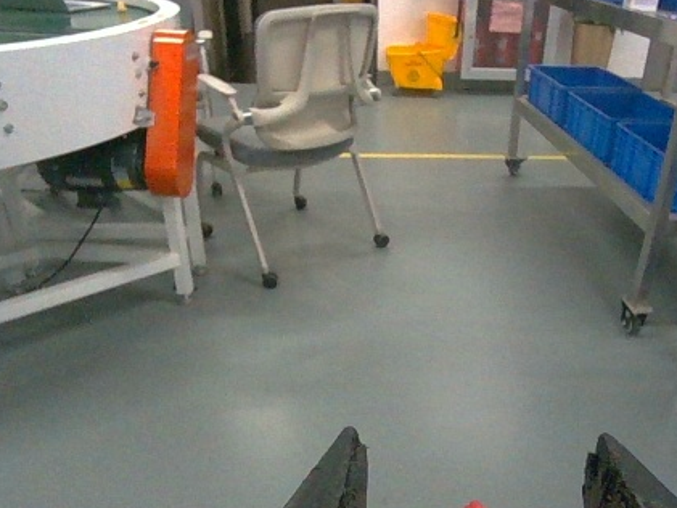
i need the depth for point (x=637, y=163)
1.96 metres, roughly.
Depth reading at point (x=161, y=66)?
About 1.80 metres from the camera.
Tell me the distance from the viewpoint to point (x=592, y=145).
I'd say 2.30 metres.
Point (x=648, y=262) — depth?
Close to 1.83 metres.
Please compare point (x=558, y=114) and point (x=285, y=151) and say which is nearer to the camera.
Looks like point (x=285, y=151).
What is the distance between the camera and point (x=666, y=376)?
Depth: 1.73 metres.
If I drew a straight line from point (x=161, y=66) to point (x=558, y=114), how long would it be?
They're about 1.59 metres apart.
